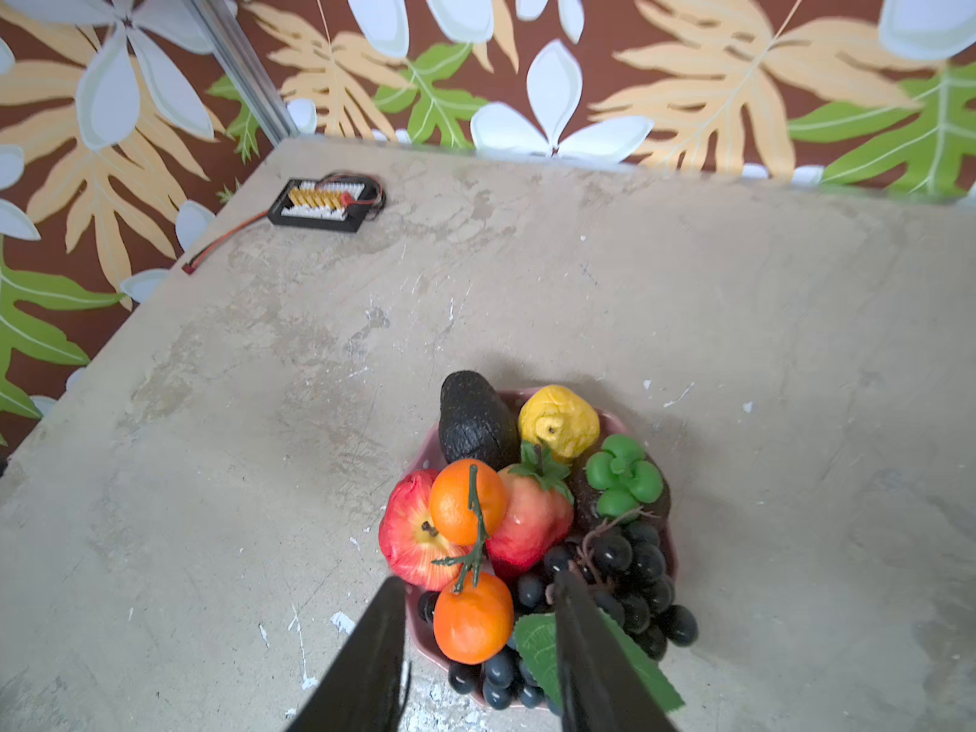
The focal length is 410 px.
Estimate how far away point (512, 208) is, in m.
0.47
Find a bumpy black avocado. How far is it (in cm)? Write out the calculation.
Position in the image: (478, 423)
Edge pixels: (440, 418), (516, 421)
Size in pixels = √((516 − 440)² + (421 − 418)²) = 76 px
True size ≈ 5.3 cm
Depth = focal length × true size ÷ size in pixels = 410 × 5.3 ÷ 76 = 28.6 cm
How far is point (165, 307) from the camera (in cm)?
53.0
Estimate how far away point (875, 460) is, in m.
0.28
